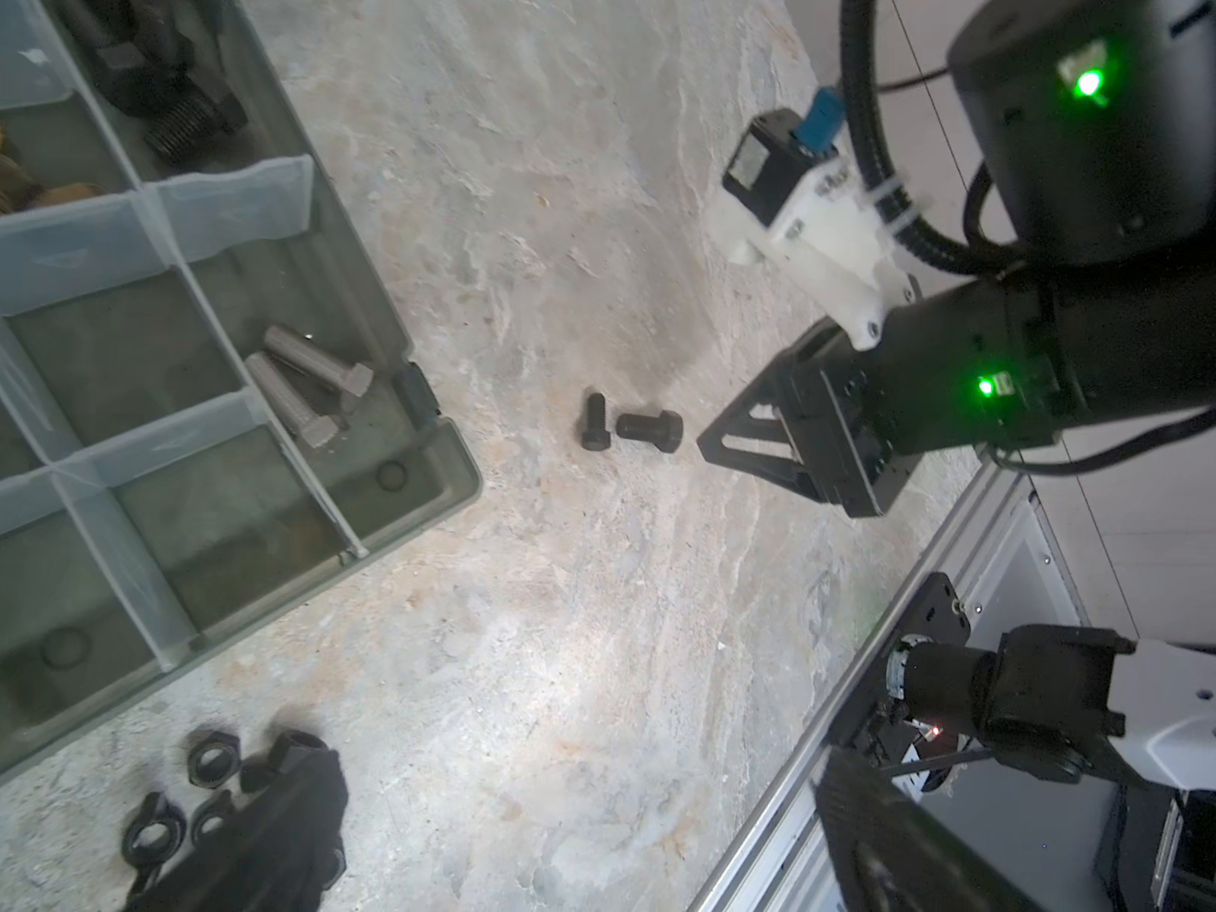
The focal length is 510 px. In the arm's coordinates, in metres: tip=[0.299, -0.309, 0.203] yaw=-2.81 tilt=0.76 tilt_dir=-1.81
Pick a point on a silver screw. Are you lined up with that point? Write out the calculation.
Silver screw: pixel (310, 425)
Spot straight below the gripper: (404, 644)
Error right in the picture ~ -0.049 m
Error up in the picture ~ 0.096 m
Picture right, in the arm's axes = (cos(yaw), sin(yaw)) = (cos(-2.81), sin(-2.81)) = (-0.946, -0.326)
Picture up, in the arm's axes = (-sin(yaw), cos(yaw)) = (0.326, -0.946)
Move = error right * picture right + error up * picture up = -0.049 * (-0.946, -0.326) + 0.096 * (0.326, -0.946) = (0.078, -0.075) m
Goal = tip + move = (0.299, -0.309) + (0.078, -0.075) = (0.377, -0.384) m
Distance to move = sqrt(0.078**2 + (-0.075)**2) = 0.108 m
Lined up (within 0.02 m)? 0.108 >= 0.02, so no
